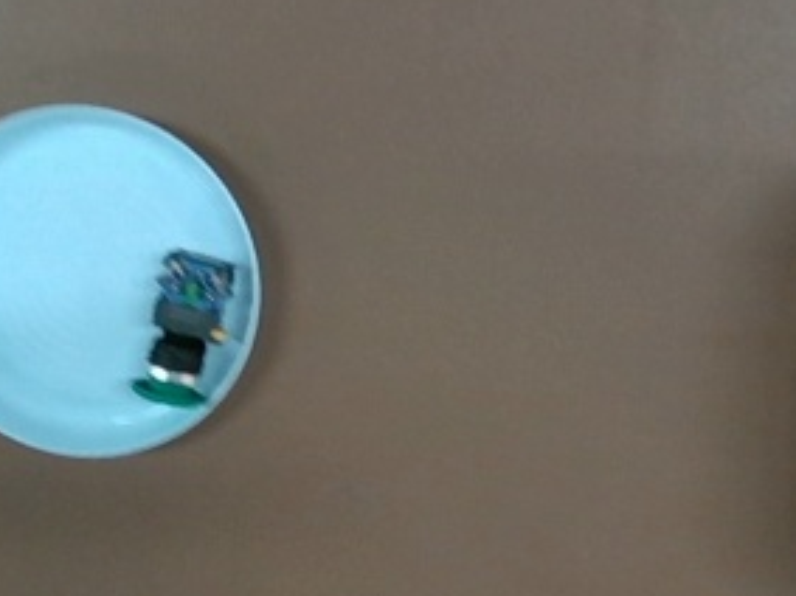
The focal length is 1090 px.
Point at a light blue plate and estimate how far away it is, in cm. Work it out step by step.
Position in the image: (46, 223)
Endpoints: (81, 105), (81, 456)
Span in the image = 456 - 105 = 351 px
Actual span: about 18.6 cm
Depth = focal length * actual span / span in the image = 1090 * 18.6 / 351 = 57.8 cm
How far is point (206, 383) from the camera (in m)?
0.586
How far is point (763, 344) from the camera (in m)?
0.594
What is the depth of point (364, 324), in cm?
59.1
